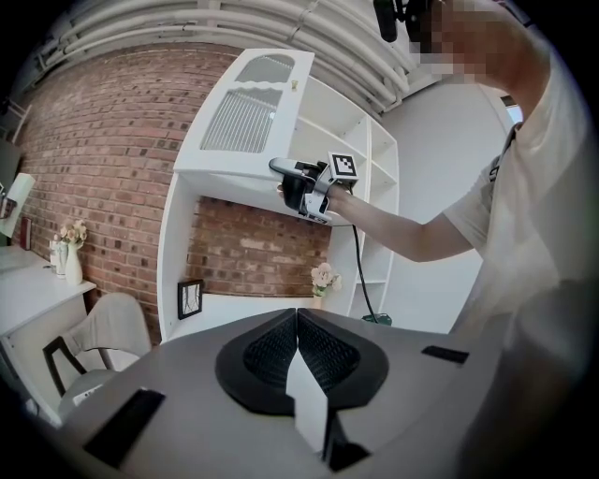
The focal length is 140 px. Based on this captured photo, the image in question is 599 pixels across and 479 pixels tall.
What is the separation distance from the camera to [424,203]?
32.17 inches

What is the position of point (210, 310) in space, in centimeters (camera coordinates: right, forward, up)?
(-39.8, 53.9, -31.9)

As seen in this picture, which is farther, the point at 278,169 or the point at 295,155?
the point at 295,155

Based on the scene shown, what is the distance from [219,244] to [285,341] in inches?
25.45

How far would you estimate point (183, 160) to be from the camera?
0.282m

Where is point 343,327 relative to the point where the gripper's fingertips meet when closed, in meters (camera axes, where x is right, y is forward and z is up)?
(0.019, -0.034, 0.000)

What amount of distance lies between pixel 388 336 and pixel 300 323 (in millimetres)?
62

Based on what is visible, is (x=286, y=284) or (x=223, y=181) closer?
(x=223, y=181)

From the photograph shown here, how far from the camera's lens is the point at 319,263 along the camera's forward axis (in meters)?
0.869

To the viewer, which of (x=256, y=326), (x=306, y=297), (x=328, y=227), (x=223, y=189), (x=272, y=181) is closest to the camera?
(x=256, y=326)

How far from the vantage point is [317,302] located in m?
0.681

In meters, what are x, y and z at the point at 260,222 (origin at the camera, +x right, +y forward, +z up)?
(-0.190, 0.698, 0.089)

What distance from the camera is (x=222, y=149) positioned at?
327mm

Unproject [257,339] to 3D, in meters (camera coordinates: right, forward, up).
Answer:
(-0.021, 0.064, -0.053)

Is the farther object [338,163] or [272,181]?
[272,181]

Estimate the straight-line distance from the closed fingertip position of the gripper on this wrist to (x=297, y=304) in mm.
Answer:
688

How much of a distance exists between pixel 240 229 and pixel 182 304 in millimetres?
410

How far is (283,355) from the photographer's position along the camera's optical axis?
8.2 centimetres

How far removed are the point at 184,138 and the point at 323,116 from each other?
75.4 cm

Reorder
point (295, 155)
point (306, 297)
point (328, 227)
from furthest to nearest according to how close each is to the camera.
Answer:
point (328, 227), point (306, 297), point (295, 155)

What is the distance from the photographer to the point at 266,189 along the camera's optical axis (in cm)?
39.6

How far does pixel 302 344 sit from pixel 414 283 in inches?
42.95

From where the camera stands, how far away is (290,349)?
0.302 feet

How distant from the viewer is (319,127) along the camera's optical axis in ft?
1.524

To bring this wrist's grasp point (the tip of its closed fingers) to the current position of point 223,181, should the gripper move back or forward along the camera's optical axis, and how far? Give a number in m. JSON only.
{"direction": "forward", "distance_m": 0.250}

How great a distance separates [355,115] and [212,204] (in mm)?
901

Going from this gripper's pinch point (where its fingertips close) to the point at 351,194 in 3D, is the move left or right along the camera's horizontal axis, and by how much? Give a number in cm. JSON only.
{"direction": "right", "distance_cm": 12.2}
